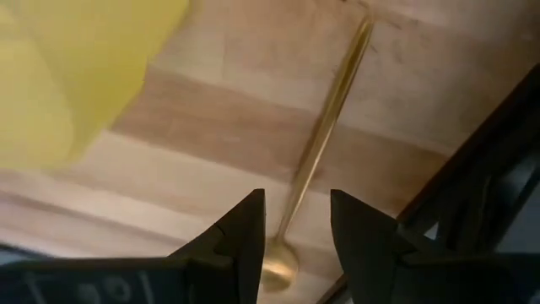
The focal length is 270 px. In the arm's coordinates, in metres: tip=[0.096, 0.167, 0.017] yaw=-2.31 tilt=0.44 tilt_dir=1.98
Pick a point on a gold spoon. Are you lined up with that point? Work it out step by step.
Gold spoon: pixel (280, 263)
Spot straight below the gripper: (308, 158)
Gap right in the image ≈ -0.009 m
Gap up in the image ≈ -0.095 m
Image right, in the arm's axes = (cos(yaw), sin(yaw)) = (cos(-2.31), sin(-2.31)) = (-0.674, -0.739)
Image up, in the arm's axes = (-sin(yaw), cos(yaw)) = (0.739, -0.674)
Move = gap right · image right + gap up · image up = -0.009 · (-0.674, -0.739) + (-0.095) · (0.739, -0.674) = (-0.064, 0.071) m
Goal = tip + move = (0.096, 0.167) + (-0.064, 0.071) = (0.032, 0.238) m
Length of the move = √((-0.064)² + 0.071²) = 0.096 m
Lined up (within 0.02 m)? 0.096 ≥ 0.02, so no
